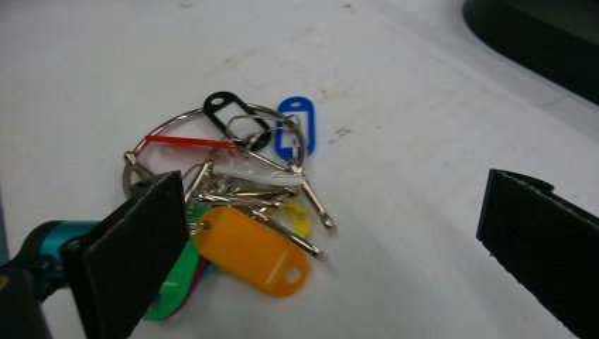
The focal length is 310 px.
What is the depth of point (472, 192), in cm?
15.0
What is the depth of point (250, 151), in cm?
16.0
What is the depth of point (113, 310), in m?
0.059
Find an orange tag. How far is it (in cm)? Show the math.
Pixel: (250, 250)
Endpoints: (198, 221), (304, 283)
Apparent size = √((304 - 198)² + (283 - 221)²) = 123 px
Real size ≈ 4.9 cm
Depth = focal length × real size / apparent size = 310 × 4.9 / 123 = 12.3 cm
